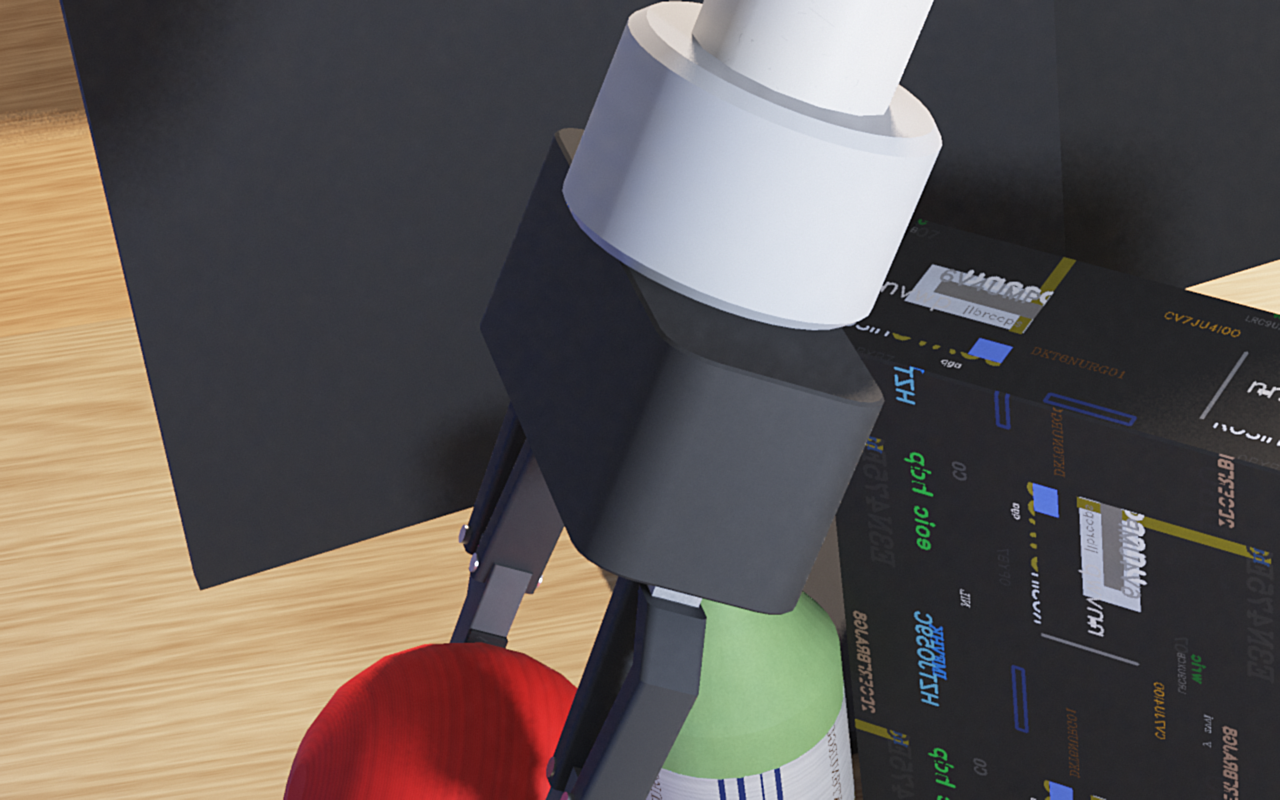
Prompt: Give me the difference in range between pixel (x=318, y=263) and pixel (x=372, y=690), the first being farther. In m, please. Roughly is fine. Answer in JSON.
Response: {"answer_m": 0.3}

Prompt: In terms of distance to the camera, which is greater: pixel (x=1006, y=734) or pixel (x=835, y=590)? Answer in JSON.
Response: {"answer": "pixel (x=835, y=590)"}

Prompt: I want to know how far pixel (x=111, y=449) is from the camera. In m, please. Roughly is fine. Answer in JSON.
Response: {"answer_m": 1.4}

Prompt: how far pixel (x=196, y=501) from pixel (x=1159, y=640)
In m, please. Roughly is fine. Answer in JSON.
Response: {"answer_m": 0.3}

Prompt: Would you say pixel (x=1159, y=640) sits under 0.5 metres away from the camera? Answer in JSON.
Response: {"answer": false}

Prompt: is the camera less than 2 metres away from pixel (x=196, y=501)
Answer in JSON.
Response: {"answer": true}

